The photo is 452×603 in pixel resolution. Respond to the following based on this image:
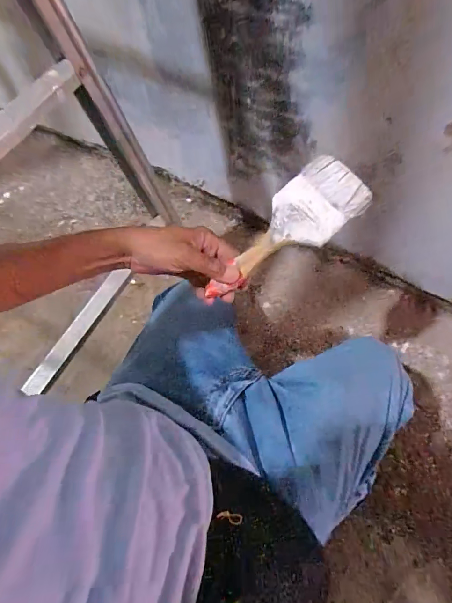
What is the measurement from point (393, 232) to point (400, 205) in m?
0.083

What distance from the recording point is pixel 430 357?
0.816 meters

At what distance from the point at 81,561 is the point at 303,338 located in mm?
705

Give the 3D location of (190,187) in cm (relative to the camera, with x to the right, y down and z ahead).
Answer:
(-9.3, -29.7, 93.9)

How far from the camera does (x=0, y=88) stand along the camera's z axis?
0.988 metres

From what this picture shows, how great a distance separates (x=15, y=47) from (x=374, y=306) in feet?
3.410

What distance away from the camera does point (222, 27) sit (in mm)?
548

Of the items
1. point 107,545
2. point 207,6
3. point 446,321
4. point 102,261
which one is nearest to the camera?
point 107,545

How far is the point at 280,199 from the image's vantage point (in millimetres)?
383

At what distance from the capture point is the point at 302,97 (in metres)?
0.603

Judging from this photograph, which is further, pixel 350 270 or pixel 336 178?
pixel 350 270

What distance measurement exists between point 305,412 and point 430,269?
0.512 metres

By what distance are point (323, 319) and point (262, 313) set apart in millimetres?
145

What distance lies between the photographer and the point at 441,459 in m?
0.731

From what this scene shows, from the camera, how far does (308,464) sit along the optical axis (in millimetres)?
427

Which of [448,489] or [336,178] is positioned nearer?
[336,178]

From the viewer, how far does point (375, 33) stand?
483 millimetres

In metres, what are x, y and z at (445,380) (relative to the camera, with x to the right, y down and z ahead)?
(0.486, 0.175, 0.795)

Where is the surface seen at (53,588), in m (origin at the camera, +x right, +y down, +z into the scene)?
(-0.089, 0.148, 0.185)

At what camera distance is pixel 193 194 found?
0.951 meters

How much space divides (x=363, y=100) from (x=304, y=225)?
34.3 cm

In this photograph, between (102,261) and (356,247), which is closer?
(102,261)

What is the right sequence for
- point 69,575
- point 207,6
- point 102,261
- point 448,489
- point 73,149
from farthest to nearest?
1. point 73,149
2. point 448,489
3. point 207,6
4. point 102,261
5. point 69,575
